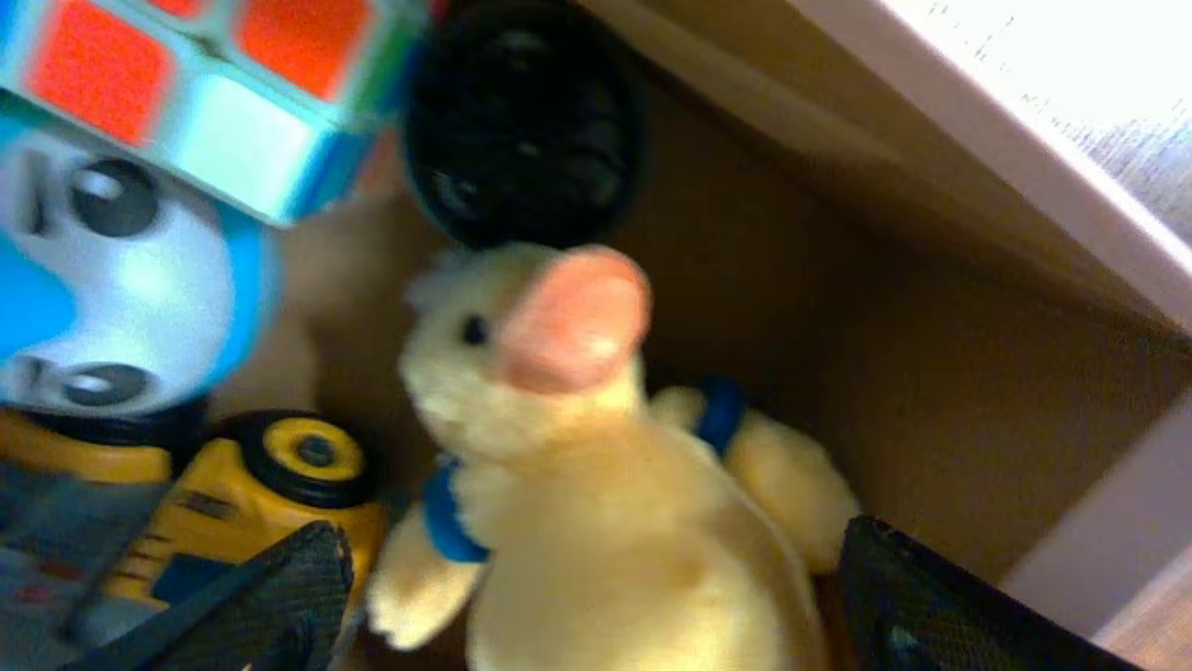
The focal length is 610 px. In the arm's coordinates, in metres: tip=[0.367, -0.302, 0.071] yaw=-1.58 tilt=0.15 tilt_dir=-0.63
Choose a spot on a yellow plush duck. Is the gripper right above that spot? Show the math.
Yellow plush duck: at (585, 509)
Going straight down, the gripper lands at: (581, 469)
Offset right in the image ≈ 0.000 m
Offset up in the image ≈ -0.006 m
Image right, in the arm's axes = (cos(yaw), sin(yaw)) = (cos(-1.58), sin(-1.58)) = (-0.009, -1.000)
Image up, in the arm's axes = (-sin(yaw), cos(yaw)) = (1.000, -0.009)
Move = offset right · image right + offset up · image up = 0.000 · (-0.009, -1.000) + (-0.006) · (1.000, -0.009) = (-0.006, 0.000) m
Goal = tip + move = (0.367, -0.302) + (-0.006, 0.000) = (0.361, -0.302) m
Distance to move = √((-0.006)² + 0.000²) = 0.006 m
Lined up (within 0.02 m)? 0.006 < 0.02, so yes
